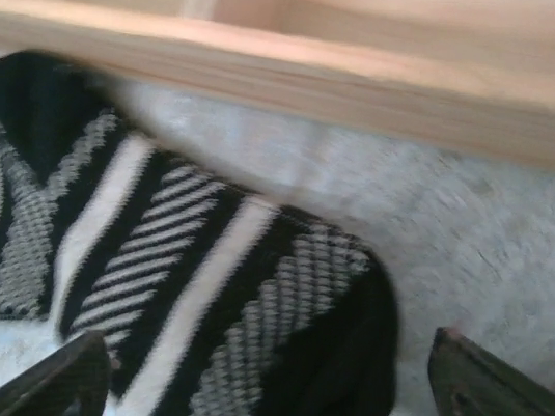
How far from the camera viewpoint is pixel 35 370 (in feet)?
0.23

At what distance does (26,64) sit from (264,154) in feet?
0.29

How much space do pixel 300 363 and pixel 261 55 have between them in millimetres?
83

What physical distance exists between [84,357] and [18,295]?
3.71 inches

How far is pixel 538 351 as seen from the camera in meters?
0.11

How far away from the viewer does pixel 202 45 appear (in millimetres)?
86

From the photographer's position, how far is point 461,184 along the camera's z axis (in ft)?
0.39

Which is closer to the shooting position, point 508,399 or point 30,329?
point 508,399

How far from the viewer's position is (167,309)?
12.3 centimetres

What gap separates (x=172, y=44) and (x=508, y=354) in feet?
0.39

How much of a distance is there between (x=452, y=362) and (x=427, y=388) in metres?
0.04

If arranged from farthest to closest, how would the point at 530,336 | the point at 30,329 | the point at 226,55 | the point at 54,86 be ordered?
the point at 30,329
the point at 54,86
the point at 530,336
the point at 226,55

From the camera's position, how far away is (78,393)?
0.259ft

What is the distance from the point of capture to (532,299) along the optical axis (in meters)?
0.11

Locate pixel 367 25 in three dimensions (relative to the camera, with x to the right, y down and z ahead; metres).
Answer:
(0.027, -0.055, 0.122)

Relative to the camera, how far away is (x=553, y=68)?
0.11 meters

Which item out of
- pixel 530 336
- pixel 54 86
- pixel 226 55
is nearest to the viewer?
pixel 226 55

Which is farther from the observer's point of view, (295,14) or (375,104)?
(295,14)

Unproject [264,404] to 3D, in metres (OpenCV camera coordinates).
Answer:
(-0.004, 0.055, 0.115)

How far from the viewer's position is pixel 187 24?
3.42 inches

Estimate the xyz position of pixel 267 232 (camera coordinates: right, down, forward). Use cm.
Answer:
(-0.3, 0.7, 12.0)

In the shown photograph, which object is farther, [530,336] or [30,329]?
[30,329]
